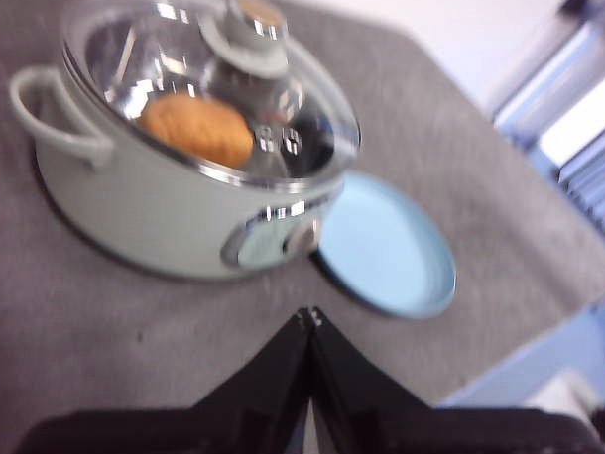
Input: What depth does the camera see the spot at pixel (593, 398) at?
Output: 55.0cm from the camera.
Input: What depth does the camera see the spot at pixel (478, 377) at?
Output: 47.5cm from the camera.
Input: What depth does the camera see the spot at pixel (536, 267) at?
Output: 68.4cm from the camera.
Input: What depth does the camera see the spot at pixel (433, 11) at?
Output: 121.1cm from the camera.
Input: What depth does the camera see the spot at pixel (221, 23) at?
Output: 33.0cm from the camera.
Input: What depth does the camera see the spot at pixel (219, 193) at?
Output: 28.9cm from the camera.
